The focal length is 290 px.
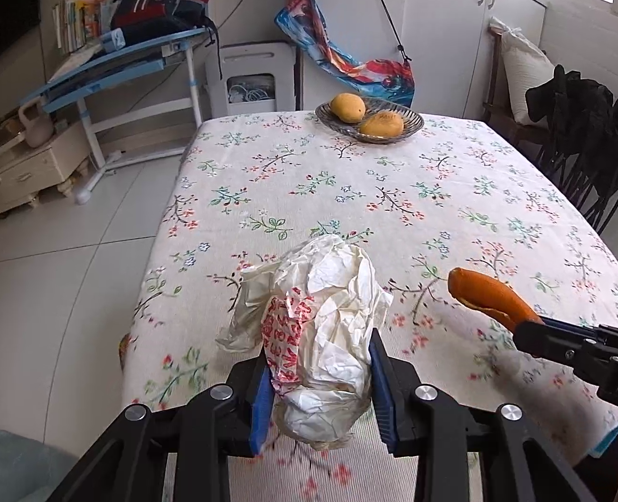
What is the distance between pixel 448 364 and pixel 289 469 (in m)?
0.11

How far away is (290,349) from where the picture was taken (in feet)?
0.29

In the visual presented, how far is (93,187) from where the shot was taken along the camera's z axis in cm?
110.1

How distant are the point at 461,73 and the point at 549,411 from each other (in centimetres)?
141.0

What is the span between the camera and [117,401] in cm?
49.7

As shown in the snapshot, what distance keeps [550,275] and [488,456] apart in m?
0.23

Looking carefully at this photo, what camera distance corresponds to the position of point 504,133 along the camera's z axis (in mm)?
1051

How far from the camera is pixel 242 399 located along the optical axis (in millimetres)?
76

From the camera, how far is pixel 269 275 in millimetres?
110

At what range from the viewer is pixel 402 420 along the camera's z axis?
2.62 inches

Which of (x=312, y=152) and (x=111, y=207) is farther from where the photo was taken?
(x=111, y=207)

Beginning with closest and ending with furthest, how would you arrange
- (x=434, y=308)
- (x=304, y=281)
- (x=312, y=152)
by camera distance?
(x=304, y=281)
(x=434, y=308)
(x=312, y=152)

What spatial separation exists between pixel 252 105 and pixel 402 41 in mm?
687

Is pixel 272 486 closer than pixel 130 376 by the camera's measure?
Yes

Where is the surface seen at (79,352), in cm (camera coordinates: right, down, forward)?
(-62.0, 26.2, 56.9)

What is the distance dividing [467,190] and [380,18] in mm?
1033

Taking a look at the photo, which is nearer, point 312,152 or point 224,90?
point 312,152

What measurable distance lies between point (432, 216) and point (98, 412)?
2.488ft

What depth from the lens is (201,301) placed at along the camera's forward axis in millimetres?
184

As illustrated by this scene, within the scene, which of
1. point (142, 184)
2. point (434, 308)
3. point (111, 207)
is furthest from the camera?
point (142, 184)

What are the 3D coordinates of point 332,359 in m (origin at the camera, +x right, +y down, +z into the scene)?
(0.007, 0.034, 0.087)

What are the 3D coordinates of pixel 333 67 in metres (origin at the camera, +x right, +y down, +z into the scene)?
(0.088, -0.712, 0.968)

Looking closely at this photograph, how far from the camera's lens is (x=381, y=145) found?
0.35 m
